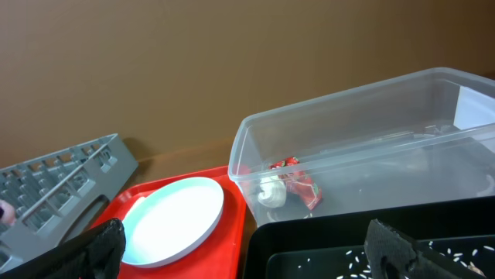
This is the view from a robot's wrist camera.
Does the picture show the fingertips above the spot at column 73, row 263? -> yes
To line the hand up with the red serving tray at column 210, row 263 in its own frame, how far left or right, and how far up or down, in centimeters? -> left: 4.4 centimeters; down: 20.2 centimeters
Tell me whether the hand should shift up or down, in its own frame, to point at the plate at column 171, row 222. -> down
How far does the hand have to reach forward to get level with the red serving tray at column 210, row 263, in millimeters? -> 149 millimeters
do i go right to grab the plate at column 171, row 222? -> no
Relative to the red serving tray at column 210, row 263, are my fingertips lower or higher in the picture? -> higher
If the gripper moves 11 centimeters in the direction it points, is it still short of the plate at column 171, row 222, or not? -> yes
